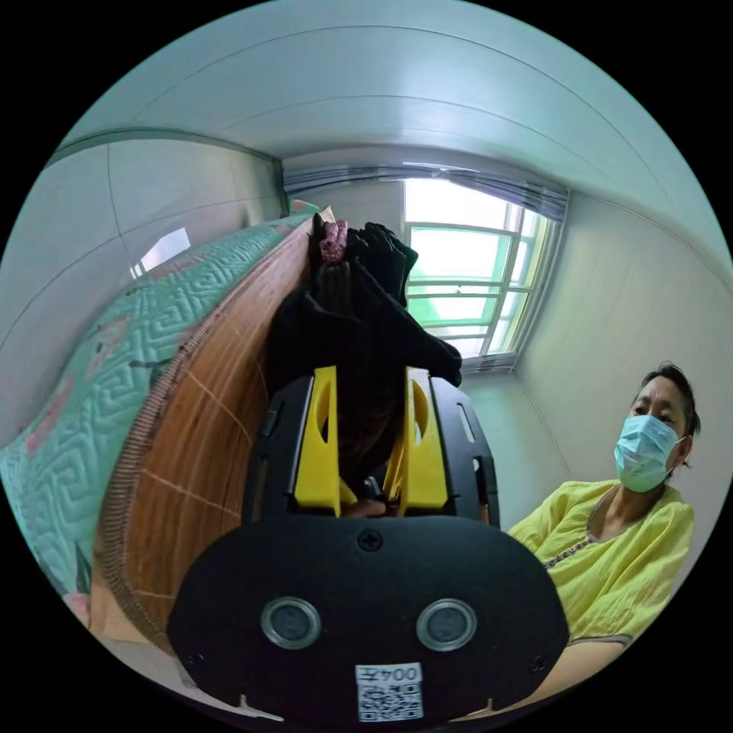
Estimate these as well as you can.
Q1. What distance is the spot at (504, 472) from the camera at?
1. 4.2 feet
2. 16.3 feet
3. 8.2 feet
A1. 3.

Q2. What distance is the spot at (482, 225) from the camera at?
1. 11.3 feet
2. 4.7 feet
3. 3.0 feet
4. 7.3 feet
A2. 4.

Q3. What distance is the spot at (534, 260) from the camera at?
1. 14.3 feet
2. 8.1 feet
A3. 2.

